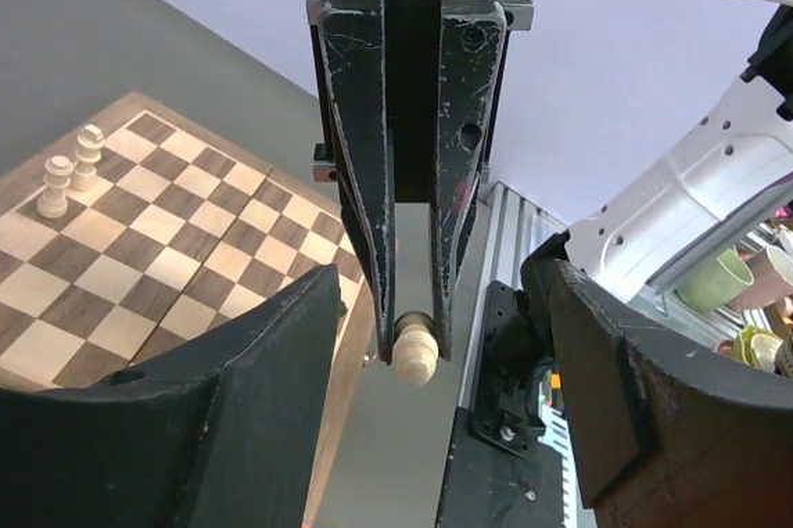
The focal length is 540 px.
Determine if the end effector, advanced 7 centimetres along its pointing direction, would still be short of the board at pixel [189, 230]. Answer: yes
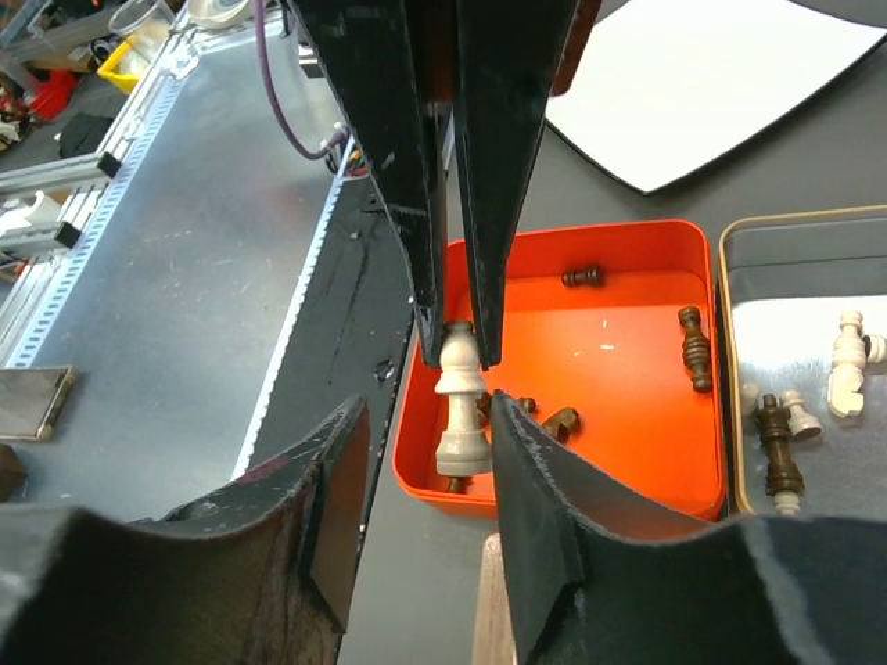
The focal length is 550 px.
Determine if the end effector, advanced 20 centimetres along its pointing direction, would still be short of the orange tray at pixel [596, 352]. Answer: no
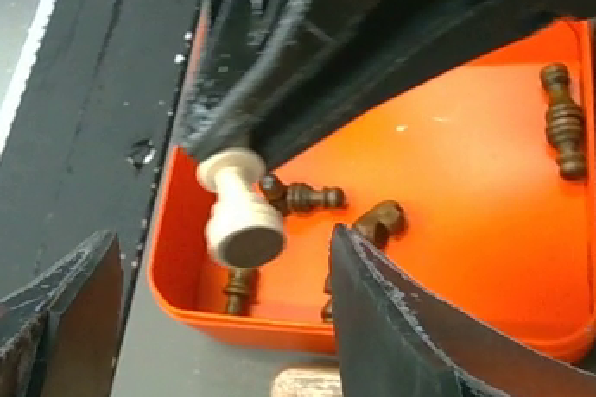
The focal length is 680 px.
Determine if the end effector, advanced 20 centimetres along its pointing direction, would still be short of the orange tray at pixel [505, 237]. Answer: no
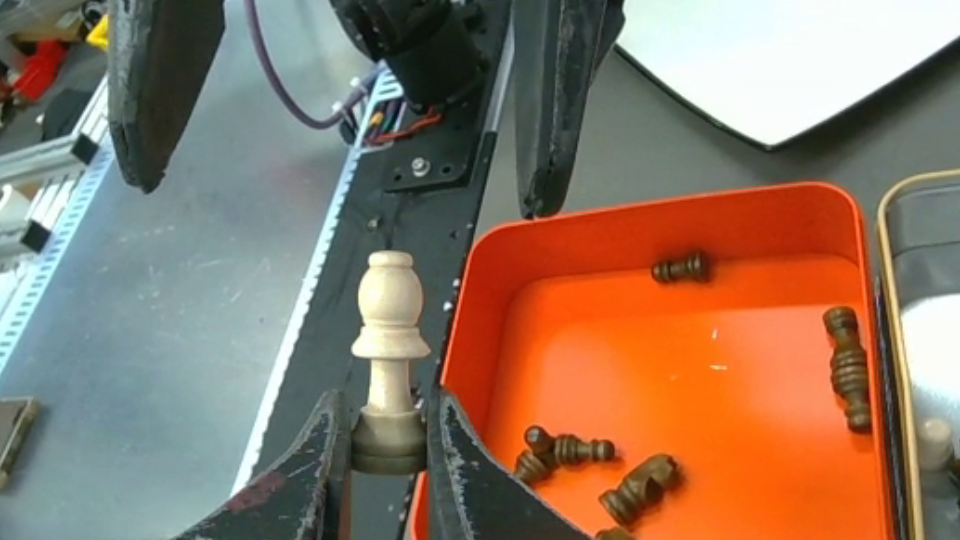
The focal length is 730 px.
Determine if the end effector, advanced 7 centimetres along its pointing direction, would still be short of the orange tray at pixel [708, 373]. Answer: yes
